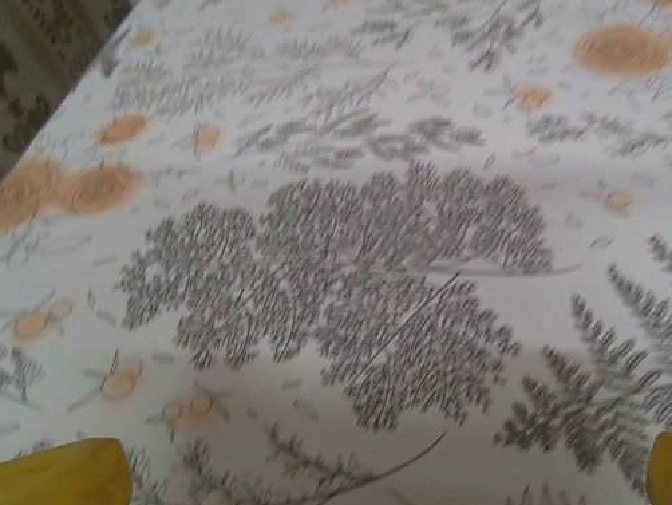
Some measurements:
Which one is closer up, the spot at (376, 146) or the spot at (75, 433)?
The spot at (75, 433)
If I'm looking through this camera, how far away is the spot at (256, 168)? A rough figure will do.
Roughly 9 in
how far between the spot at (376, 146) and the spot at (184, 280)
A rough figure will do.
Roughly 4 in
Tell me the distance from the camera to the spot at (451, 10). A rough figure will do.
Roughly 11 in
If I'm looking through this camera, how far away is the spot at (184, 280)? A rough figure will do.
Roughly 8 in
